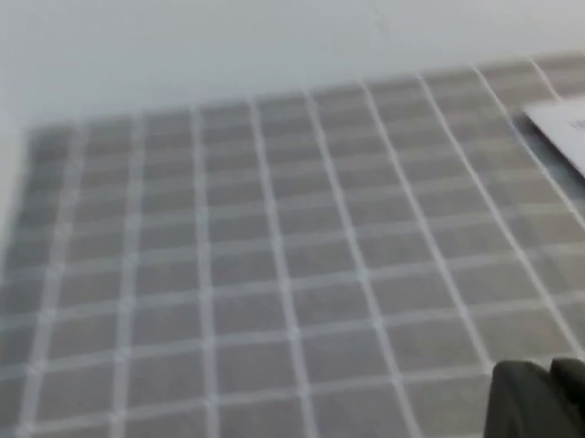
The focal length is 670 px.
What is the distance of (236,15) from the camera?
1.766 ft

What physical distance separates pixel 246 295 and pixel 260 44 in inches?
9.47

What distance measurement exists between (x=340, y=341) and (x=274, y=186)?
158mm

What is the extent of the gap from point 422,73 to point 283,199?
0.20m

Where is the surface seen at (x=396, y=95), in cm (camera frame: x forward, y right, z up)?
(58.1, 8.8, 10.6)

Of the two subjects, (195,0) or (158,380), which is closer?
(158,380)

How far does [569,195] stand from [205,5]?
0.30m

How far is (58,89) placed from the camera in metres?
0.56

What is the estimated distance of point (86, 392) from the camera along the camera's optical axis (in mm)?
363

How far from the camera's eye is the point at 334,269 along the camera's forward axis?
421 millimetres

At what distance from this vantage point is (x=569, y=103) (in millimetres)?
547

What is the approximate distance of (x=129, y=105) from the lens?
1.888 feet

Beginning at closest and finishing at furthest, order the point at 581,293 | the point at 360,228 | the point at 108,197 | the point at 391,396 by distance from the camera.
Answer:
1. the point at 391,396
2. the point at 581,293
3. the point at 360,228
4. the point at 108,197

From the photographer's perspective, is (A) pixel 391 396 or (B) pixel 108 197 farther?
(B) pixel 108 197

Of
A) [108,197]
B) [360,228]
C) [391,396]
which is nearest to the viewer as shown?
[391,396]

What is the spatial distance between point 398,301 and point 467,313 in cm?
3.9

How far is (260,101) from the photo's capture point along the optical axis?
59.2 centimetres

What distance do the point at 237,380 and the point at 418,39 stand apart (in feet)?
1.14

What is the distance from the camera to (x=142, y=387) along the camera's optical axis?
362 mm

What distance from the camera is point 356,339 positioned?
375 millimetres

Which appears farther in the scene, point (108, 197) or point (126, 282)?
point (108, 197)

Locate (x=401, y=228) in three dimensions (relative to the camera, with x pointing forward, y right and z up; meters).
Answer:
(0.447, 0.072, -0.006)

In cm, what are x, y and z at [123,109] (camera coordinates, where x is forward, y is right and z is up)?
(57.8, -14.4, 9.4)
